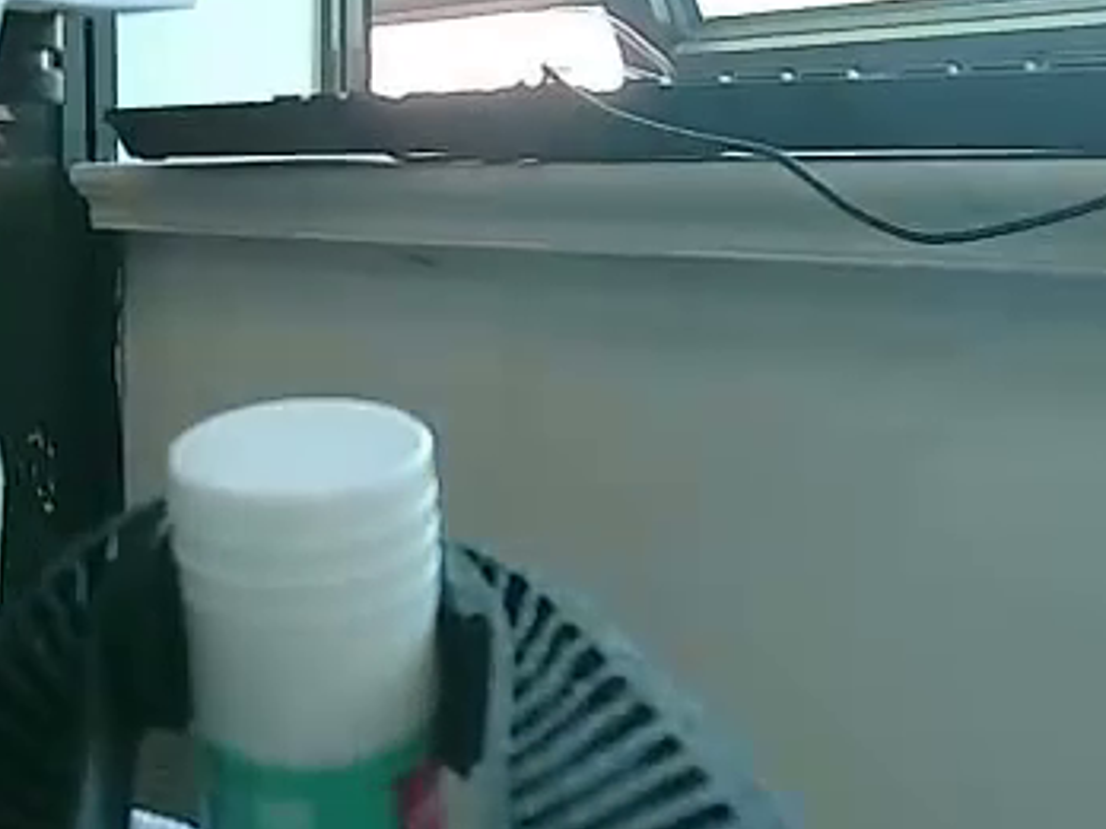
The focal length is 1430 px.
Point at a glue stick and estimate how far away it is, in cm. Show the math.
Position in the image: (300, 497)
Endpoints: (194, 726), (430, 720)
Size in pixels = sqrt((430 - 194)^2 + (726 - 720)^2) = 236 px
Real size ≈ 1.9 cm
Distance from the camera = focal length * real size / size in pixels = 1430 * 1.9 / 236 = 11.5 cm
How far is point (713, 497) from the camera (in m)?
0.474
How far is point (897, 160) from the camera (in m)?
0.384
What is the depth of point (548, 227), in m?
0.476
